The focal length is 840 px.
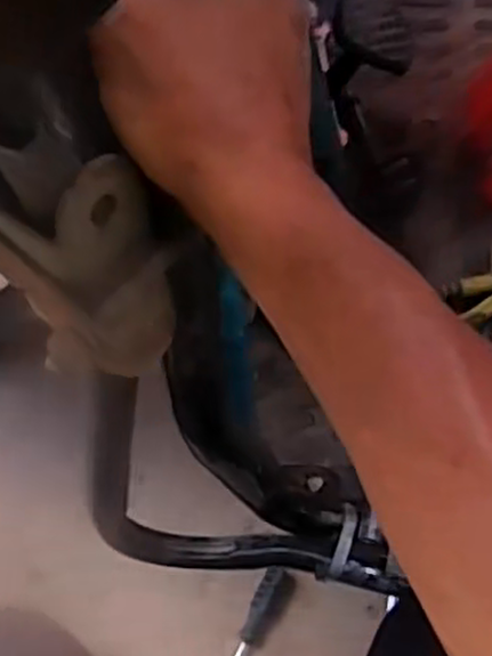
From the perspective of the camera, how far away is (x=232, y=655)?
0.92 metres

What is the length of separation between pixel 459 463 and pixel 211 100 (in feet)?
0.47

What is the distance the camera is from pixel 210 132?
293 millimetres

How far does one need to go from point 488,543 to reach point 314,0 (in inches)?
32.94

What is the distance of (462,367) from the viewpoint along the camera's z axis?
271 millimetres

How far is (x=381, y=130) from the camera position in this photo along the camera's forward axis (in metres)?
0.93

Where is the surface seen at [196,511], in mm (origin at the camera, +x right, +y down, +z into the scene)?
(-59, 220, 979)

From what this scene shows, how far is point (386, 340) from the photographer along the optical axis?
0.914 ft

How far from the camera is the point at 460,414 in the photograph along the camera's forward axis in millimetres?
268

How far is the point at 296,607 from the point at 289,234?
2.392ft

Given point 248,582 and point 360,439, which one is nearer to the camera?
point 360,439

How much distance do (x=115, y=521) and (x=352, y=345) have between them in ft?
1.17

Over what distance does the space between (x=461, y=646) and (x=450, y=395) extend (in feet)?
0.29

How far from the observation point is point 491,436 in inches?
10.37

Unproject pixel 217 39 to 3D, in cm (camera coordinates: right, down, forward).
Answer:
(-1.0, -9.2, 29.5)

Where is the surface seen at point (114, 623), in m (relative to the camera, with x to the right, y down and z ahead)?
(-0.160, 0.358, 0.971)

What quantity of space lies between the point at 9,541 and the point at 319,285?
90.1 cm

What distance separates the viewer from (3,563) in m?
1.06

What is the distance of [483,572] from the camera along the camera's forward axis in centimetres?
26.7
